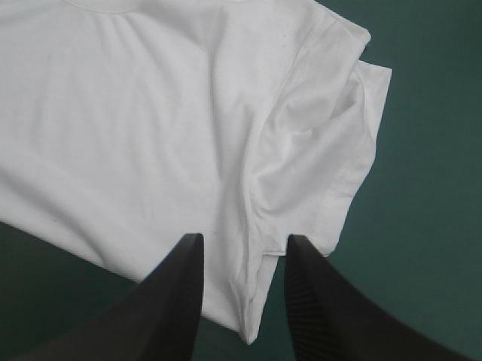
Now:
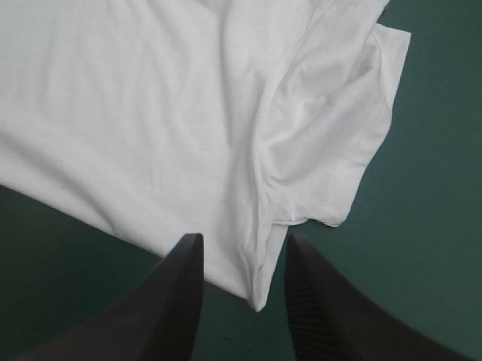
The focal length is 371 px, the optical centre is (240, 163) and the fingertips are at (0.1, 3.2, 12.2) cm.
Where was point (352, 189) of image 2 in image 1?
[340, 219]
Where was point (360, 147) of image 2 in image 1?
[346, 177]
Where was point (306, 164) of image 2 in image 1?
[295, 195]
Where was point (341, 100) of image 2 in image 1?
[327, 133]
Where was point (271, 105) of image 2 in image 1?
[260, 138]
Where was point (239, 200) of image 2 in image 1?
[229, 231]
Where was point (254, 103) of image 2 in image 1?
[243, 136]
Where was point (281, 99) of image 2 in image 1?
[269, 132]
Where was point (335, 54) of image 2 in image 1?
[320, 90]
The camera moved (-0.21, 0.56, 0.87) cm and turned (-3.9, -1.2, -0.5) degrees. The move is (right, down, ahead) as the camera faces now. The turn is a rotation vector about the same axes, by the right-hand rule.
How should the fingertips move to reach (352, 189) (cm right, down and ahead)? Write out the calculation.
Match in image 1: (340, 219)
Lens distortion: small
Without the rotation = (340, 219) rotated by (3.9, 1.2, 0.5) degrees = (347, 195)
Shift in y = 195 - 189 = 6 px, too small to triangulate
Depth by eye ≈ 30.8 cm
Right of the camera = (x - centre x) · depth / focal length = (352 - 240) · 30.8 / 371 = 9.3 cm
Down from the camera = (y - centre y) · depth / focal length = (189 - 163) · 30.8 / 371 = 2.2 cm
From the fingertips = (right, down, depth) - fingertips = (9.3, 2.2, 30.8) - (0.1, 3.2, 12.2) = (9.2, -1.0, 18.6) cm
If I closed now, would that point be between the fingertips? no
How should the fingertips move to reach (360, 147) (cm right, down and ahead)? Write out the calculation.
Match in image 1: (346, 177)
Lens distortion: small
Without the rotation = (346, 177) rotated by (3.9, 1.2, 0.5) degrees = (354, 153)
Shift in x = 354 - 360 = -6 px, too small to triangulate
Depth by eye ≈ 31.4 cm
Right of the camera = (x - centre x) · depth / focal length = (360 - 240) · 31.4 / 371 = 10.2 cm
Down from the camera = (y - centre y) · depth / focal length = (147 - 163) · 31.4 / 371 = -1.4 cm
From the fingertips = (right, down, depth) - fingertips = (10.2, -1.4, 31.4) - (0.1, 3.2, 12.2) = (10.1, -4.6, 19.2) cm
If I closed now, would that point be between the fingertips? no
